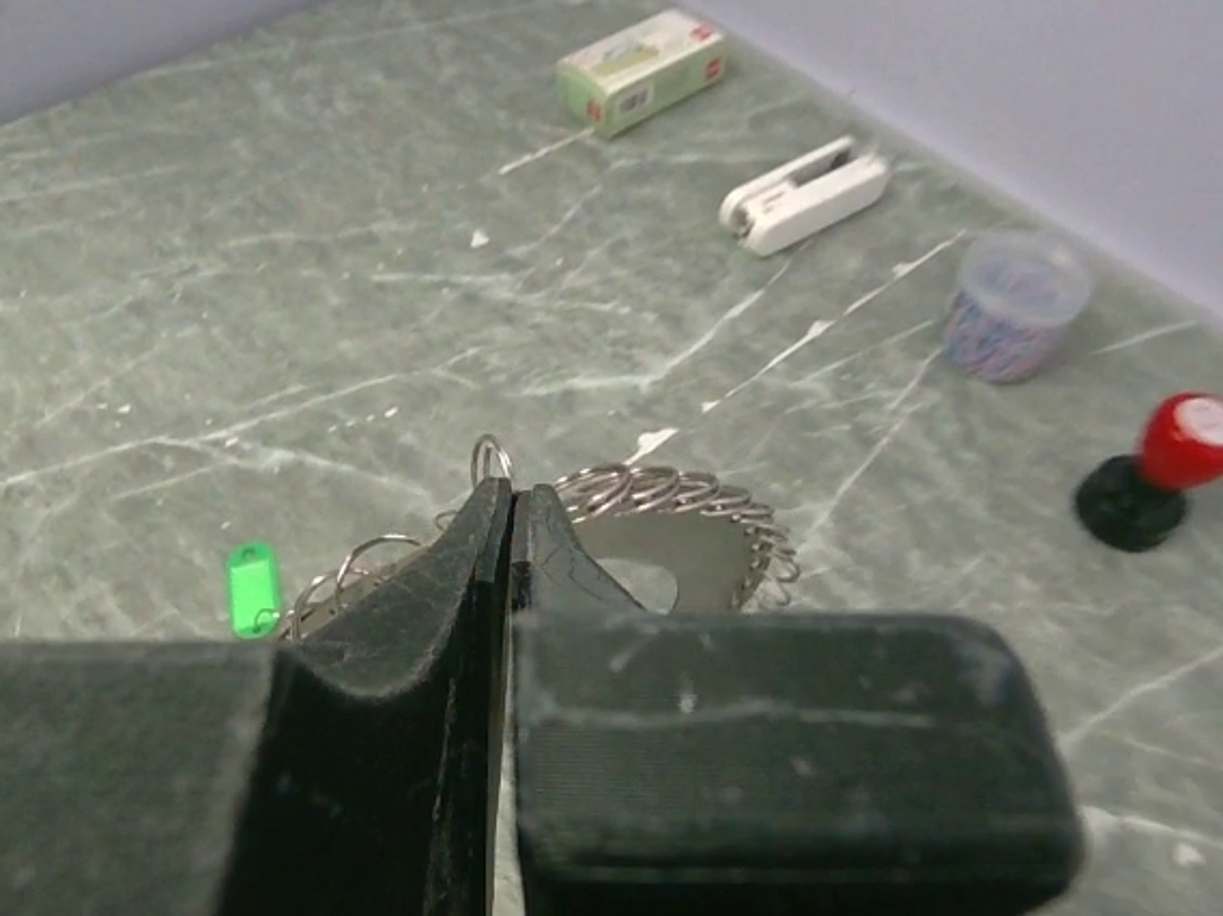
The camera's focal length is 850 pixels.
Q1. Before I do anything, I need to know how wide the white clip seen at x=777, y=209 is. Answer in cm.
A1. 4.3

Q2. which of the white clip seen at x=777, y=209 and the green key seen at x=250, y=568 does the camera see from farther away
A2. white clip

Q3. Check the length of the white clip seen at x=777, y=209. Answer in cm.
A3. 10.1

